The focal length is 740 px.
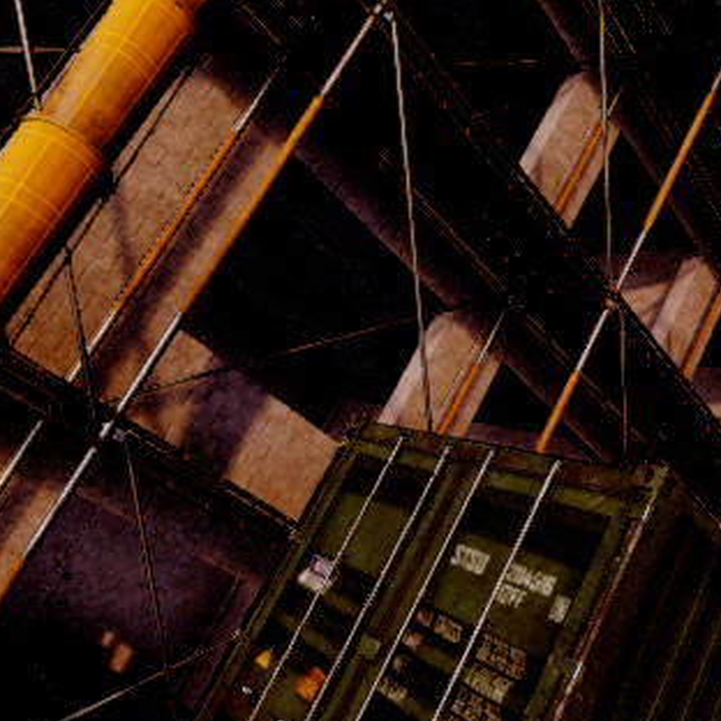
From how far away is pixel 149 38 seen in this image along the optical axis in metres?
3.90

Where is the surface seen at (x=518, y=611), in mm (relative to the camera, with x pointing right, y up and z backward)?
(731, -1166, -3352)

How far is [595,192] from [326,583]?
10708mm

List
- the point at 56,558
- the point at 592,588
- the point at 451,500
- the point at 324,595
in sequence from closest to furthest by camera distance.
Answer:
the point at 592,588, the point at 451,500, the point at 324,595, the point at 56,558

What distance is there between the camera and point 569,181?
395 inches

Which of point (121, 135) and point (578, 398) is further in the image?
point (578, 398)

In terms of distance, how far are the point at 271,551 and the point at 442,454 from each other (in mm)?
4153

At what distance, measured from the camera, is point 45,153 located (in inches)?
138

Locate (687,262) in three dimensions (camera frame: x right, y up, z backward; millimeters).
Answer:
(5495, 1615, -12564)

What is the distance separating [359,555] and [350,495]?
510mm

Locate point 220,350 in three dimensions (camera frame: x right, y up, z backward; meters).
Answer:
(-3.04, 0.18, -16.10)

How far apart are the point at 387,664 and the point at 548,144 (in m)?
8.10

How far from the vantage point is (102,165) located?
12.1 feet

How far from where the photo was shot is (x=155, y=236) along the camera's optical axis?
6981 millimetres

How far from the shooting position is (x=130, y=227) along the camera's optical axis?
684 cm

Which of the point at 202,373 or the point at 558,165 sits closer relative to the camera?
the point at 202,373

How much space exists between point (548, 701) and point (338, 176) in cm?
624

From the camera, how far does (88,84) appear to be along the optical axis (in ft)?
12.2

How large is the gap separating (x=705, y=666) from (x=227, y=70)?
6449mm

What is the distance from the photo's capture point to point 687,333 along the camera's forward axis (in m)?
12.3

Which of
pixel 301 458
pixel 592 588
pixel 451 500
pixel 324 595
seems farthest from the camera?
pixel 301 458

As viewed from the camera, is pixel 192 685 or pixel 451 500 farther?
pixel 192 685

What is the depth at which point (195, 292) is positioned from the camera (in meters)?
5.37
